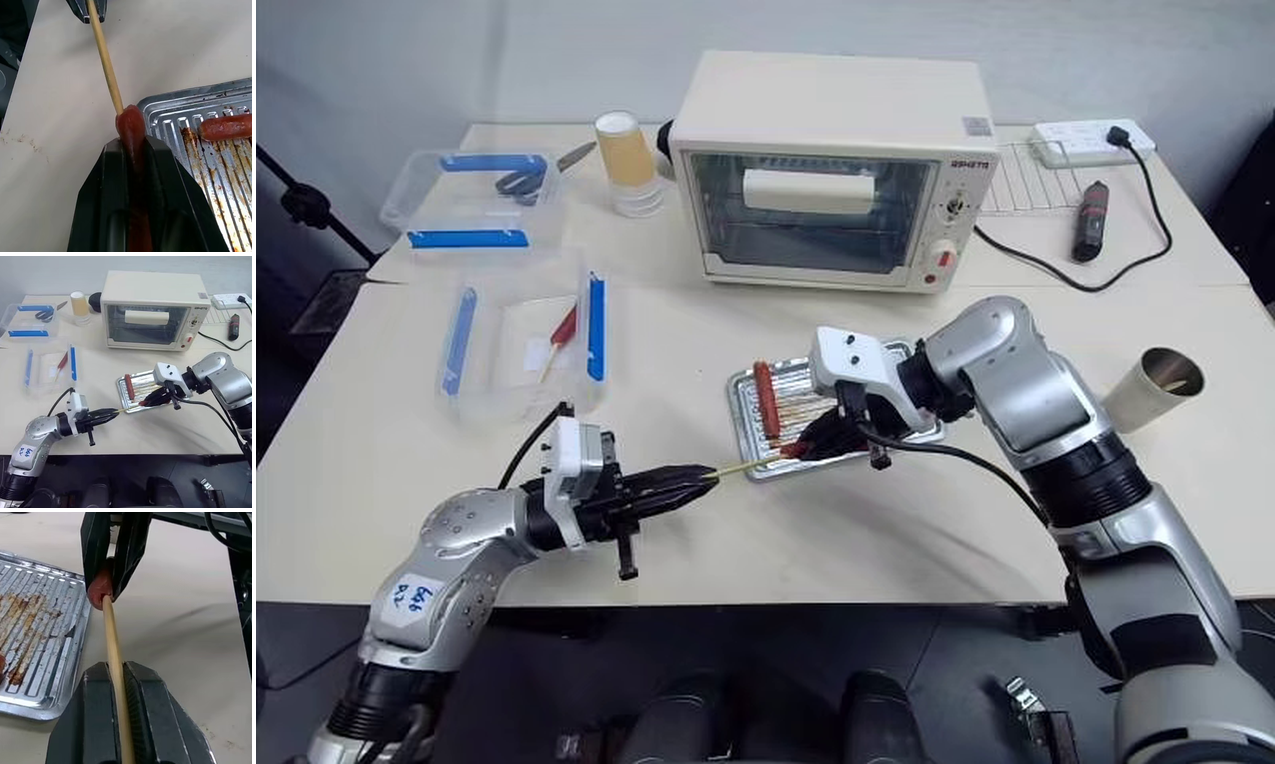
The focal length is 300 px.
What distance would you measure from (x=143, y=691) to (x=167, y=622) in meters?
0.249

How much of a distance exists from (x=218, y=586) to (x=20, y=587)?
33.5cm

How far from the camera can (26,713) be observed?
0.553ft

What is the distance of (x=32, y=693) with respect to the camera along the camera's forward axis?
0.187 metres

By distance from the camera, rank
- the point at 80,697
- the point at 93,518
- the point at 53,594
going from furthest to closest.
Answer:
the point at 53,594
the point at 93,518
the point at 80,697

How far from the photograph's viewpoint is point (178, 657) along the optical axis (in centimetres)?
26.7

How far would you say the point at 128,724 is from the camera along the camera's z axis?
75 mm

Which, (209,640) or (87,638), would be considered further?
(209,640)

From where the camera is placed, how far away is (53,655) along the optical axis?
221mm

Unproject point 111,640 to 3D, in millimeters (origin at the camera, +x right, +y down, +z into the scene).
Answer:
(-7, 1, 132)

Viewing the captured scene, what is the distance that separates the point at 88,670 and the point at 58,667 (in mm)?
131

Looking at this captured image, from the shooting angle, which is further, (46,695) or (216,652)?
(216,652)

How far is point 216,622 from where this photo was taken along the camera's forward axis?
1.145 ft

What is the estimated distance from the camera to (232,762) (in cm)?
18.8

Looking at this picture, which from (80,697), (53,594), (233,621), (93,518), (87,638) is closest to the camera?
(80,697)

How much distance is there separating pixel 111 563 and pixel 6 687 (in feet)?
0.348

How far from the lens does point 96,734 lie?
0.204ft

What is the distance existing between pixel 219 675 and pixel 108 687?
0.668 ft

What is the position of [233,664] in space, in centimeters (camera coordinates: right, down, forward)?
(9.7, 2.5, 28.0)

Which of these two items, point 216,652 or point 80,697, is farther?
point 216,652

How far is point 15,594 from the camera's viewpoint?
0.284 metres

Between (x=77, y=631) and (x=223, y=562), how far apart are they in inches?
17.79

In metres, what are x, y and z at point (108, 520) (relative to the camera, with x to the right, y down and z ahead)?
(-0.011, -0.073, 0.188)
